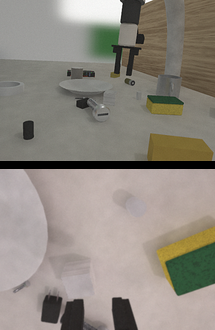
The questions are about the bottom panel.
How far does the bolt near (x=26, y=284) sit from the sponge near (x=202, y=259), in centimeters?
23.0 centimeters.
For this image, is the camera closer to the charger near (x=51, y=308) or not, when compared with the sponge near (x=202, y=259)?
No.
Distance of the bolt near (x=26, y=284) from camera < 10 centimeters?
No.
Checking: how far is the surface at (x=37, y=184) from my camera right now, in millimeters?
168 millimeters.
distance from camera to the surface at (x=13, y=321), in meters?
0.259 meters.
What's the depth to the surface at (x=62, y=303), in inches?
9.7 inches.
